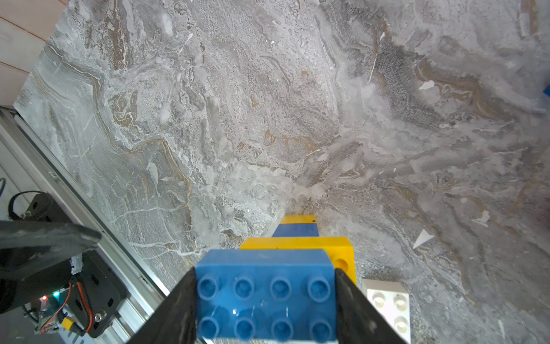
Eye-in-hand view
Question: At what distance from the camera does the white brick located at (387,303) appear?
Answer: 170 mm

Question: Estimate, in the real 3D scene, the distance from the white brick located at (387,303) to pixel (325,204).
Answer: 90 mm

Question: What's the camera depth reading for pixel (148,196)?
Answer: 242 mm

Question: What is the distance between the camera and pixel (217,40)?
Answer: 234 mm

Question: Determine whether pixel (235,53) is positioned at a distance of less than 100 mm from the camera.
Answer: nope

Question: depth of pixel (247,269)
Answer: 84 mm

